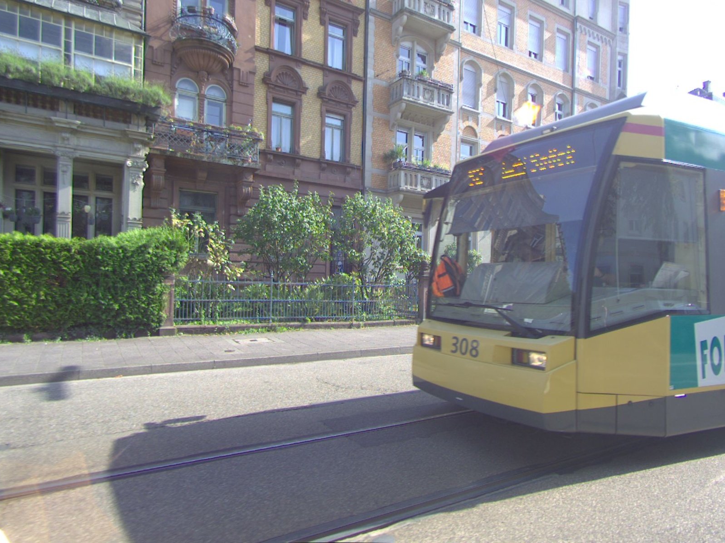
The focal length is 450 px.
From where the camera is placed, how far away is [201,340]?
910 centimetres

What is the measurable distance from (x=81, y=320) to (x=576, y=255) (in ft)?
29.0

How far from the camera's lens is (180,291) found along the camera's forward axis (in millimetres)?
9965

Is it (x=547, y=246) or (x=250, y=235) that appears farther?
(x=250, y=235)

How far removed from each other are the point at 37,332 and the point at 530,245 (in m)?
8.89

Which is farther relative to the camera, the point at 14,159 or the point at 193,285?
the point at 14,159

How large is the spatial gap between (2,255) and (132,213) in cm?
499

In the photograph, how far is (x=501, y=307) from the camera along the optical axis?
4.95 m

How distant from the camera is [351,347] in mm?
9217

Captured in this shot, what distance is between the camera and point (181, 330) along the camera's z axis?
968 centimetres

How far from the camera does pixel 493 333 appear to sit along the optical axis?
4597 millimetres

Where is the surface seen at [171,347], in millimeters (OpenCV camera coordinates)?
(-3600, 1381, 8186)

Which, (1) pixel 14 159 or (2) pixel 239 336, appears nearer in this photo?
(2) pixel 239 336

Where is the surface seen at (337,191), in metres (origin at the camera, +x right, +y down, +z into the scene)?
(-1.06, -3.25, 18.84)

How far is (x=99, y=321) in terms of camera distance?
882 centimetres

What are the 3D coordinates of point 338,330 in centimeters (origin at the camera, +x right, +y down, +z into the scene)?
(-64, 144, 1142)

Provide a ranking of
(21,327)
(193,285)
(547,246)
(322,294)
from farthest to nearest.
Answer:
1. (322,294)
2. (193,285)
3. (21,327)
4. (547,246)

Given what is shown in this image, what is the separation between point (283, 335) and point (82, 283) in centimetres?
425

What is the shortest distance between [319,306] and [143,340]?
4.68m

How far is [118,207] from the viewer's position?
12.6 meters

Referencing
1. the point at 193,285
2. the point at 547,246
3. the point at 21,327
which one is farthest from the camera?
the point at 193,285

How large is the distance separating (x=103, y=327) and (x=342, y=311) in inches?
261

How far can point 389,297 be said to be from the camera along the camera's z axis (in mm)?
14689
